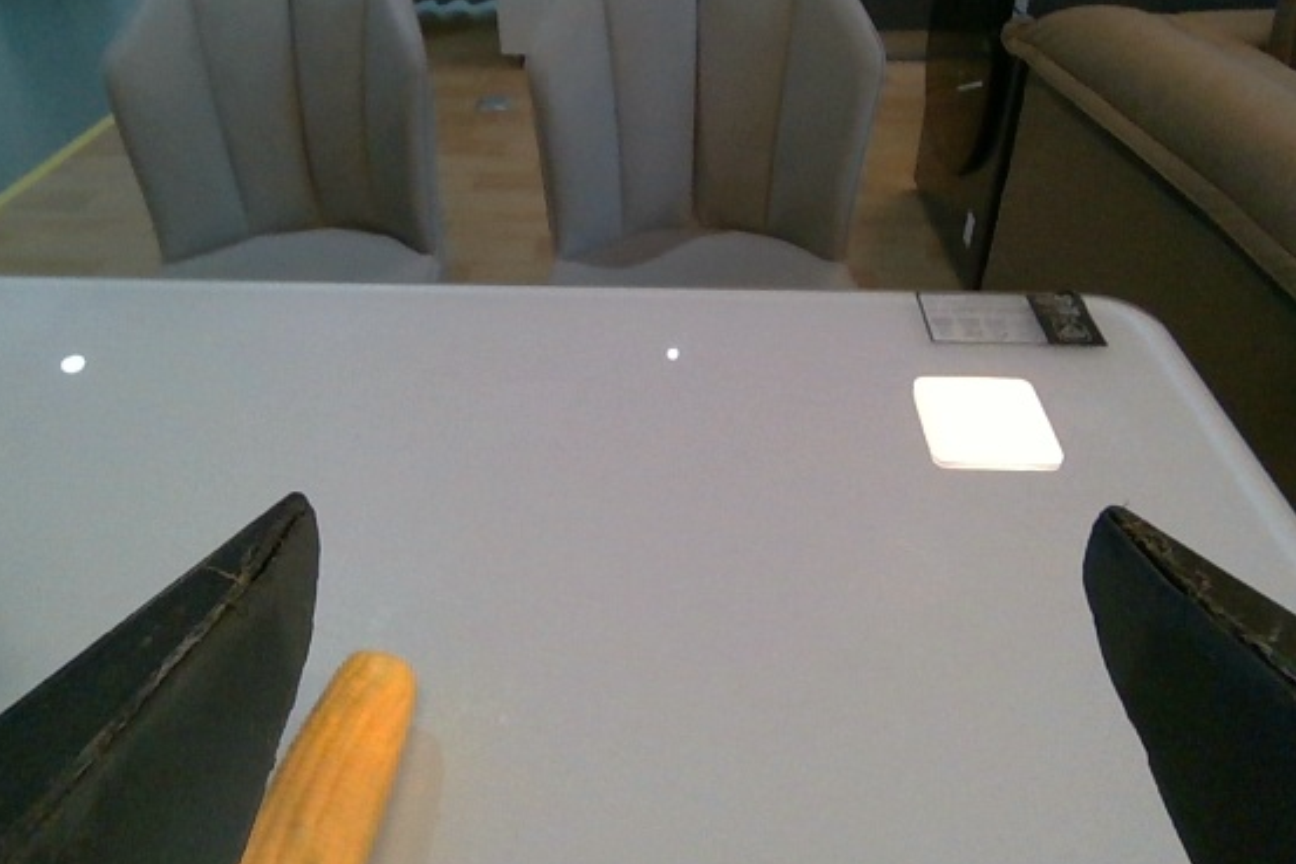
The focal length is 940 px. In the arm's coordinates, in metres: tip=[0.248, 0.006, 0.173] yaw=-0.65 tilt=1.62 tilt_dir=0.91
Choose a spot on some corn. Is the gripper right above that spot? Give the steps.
Corn: pixel (333, 780)
Spot straight below the gripper: below the picture
Error right in the picture ≈ -0.136 m
Error up in the picture ≈ 0.173 m
Picture right, in the arm's axes = (cos(yaw), sin(yaw)) = (cos(-0.65), sin(-0.65)) = (0.796, -0.605)
Picture up, in the arm's axes = (-sin(yaw), cos(yaw)) = (0.605, 0.796)
Move = error right × picture right + error up × picture up = -0.136 × (0.796, -0.605) + 0.173 × (0.605, 0.796) = (-0.004, 0.220) m
Target = tip + move = (0.248, 0.006) + (-0.004, 0.220) = (0.244, 0.226) m
Distance to move = √((-0.004)² + 0.220²) = 0.220 m
Lined up (within 0.02 m)? 0.220 ≥ 0.02, so no
